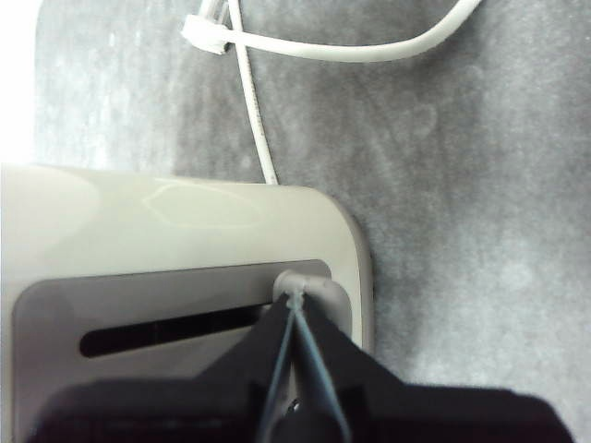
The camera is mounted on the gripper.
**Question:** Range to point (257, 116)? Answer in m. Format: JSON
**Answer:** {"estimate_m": 0.279}

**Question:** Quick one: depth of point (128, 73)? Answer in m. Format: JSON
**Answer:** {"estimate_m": 0.454}

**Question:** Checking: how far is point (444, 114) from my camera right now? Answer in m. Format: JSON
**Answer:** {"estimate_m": 0.183}

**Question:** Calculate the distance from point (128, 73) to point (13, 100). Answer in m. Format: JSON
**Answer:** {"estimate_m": 0.683}

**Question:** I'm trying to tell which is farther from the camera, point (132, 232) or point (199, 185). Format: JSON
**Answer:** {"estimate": "point (199, 185)"}

